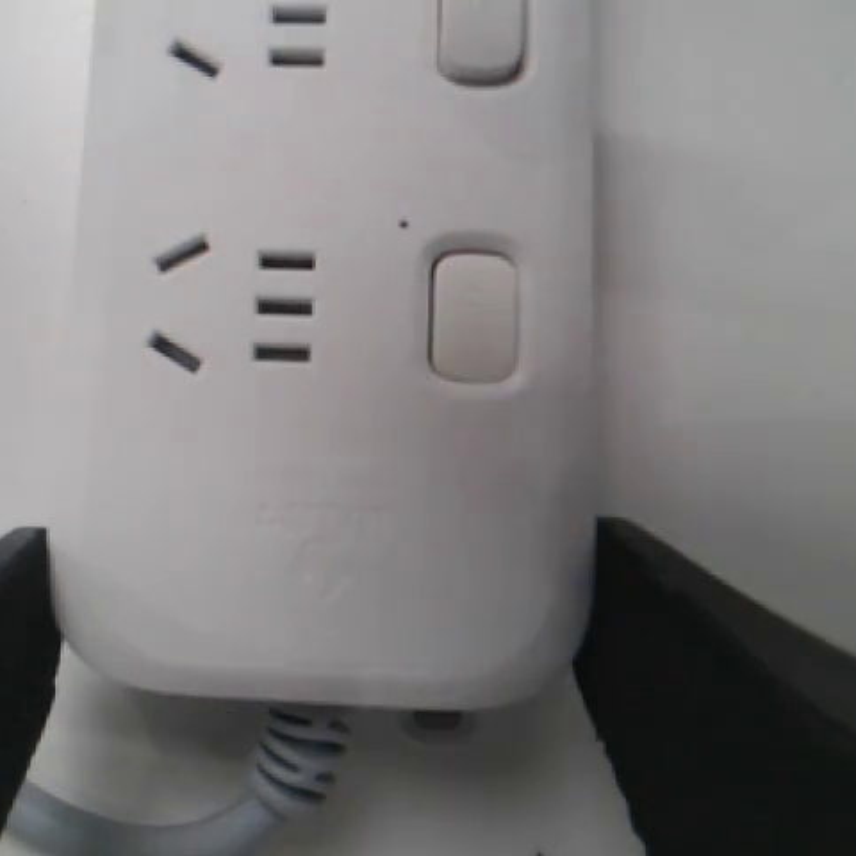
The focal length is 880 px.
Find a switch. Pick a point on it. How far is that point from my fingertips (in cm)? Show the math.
Where the fingertips would meet: pixel (321, 622), depth ≈ 12.0 cm
Switch: pixel (473, 284), depth ≈ 11.4 cm
Ahead = object depth - fingertip depth = 11.4 - 12.0 = -0.6 cm
Right of the fingertips ≈ 2.0 cm
Down from the fingertips ≈ -4.5 cm
Straight-line distance = √(ahead² + right² + down²) = √((-0.6)² + 2.0² + (-4.5)²) = 5.0 cm
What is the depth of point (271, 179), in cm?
11.7
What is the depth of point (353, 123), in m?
0.12
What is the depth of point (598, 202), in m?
0.14
